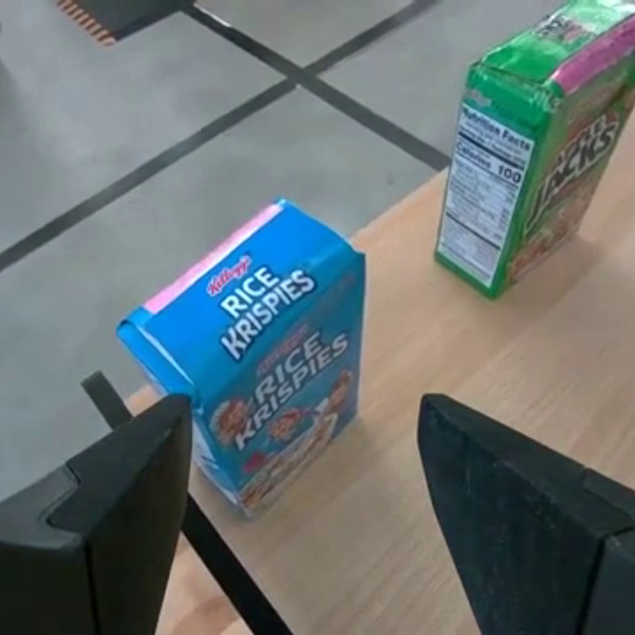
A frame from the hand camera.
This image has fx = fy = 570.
Give me the side offset to the blue cereal box at pixel 244,337, measured from the fingertips. Report lengths in metres. Number only. Use signs: + is right. -0.015
What's the remaining forward stroke to the blue cereal box at pixel 244,337, in metres? Number only. 0.056
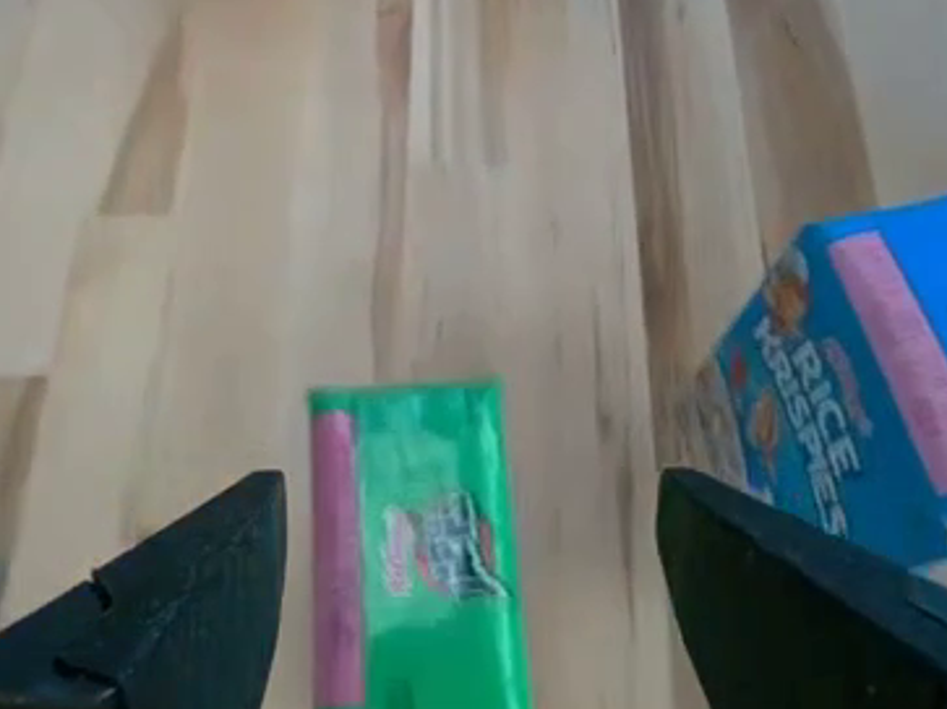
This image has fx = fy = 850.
Give me the side offset to the blue box at pixel 898,407, measured from the fingertips. Report lengths in metres. Number only. Positive means right. +0.084
What's the remaining forward stroke to the blue box at pixel 898,407, in metres? Number only. 0.051
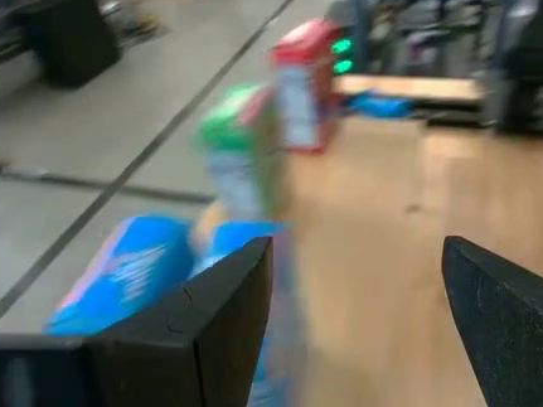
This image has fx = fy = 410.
Give me the side offset to the green cereal box at pixel 241,125, measured from the fingertips. Report lengths in metres. Number only. Count right as positive. -0.072
What's the remaining forward stroke to the green cereal box at pixel 241,125, in metres? Number only. 0.193
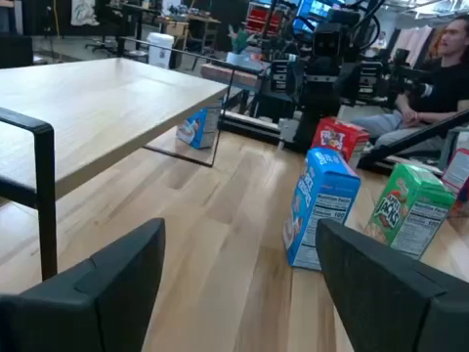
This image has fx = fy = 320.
Give me the side offset to the blue cereal box at pixel 327,185, measured from the fingertips. Report lengths in metres. Number only. Positive means right. +0.102
What's the remaining forward stroke to the black frame rail at pixel 36,198, in metres? Number only. 0.042
